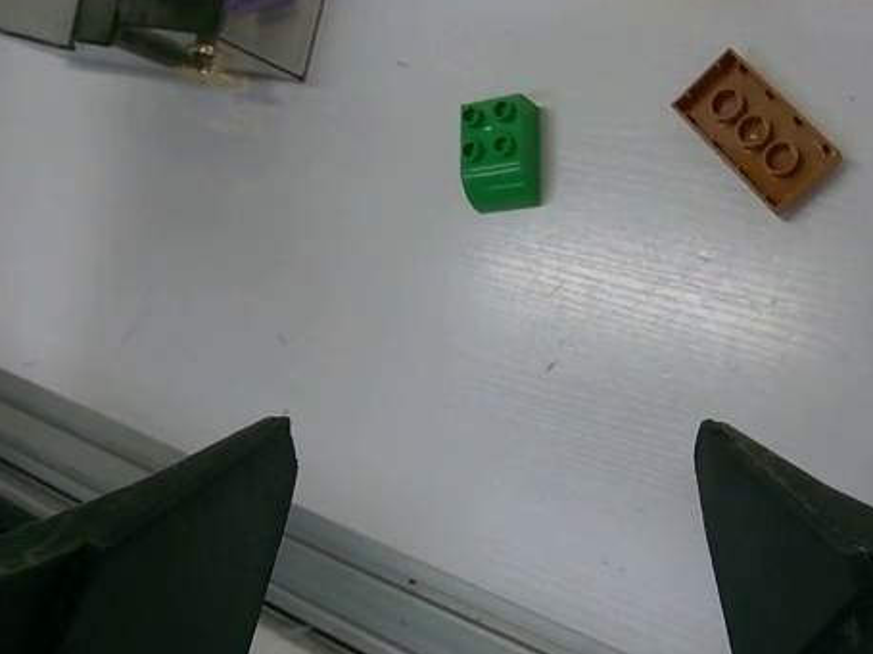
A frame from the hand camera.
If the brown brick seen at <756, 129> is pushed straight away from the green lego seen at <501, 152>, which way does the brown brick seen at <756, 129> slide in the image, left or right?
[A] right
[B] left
A
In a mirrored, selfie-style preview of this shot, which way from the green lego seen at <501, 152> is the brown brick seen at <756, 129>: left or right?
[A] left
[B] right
A
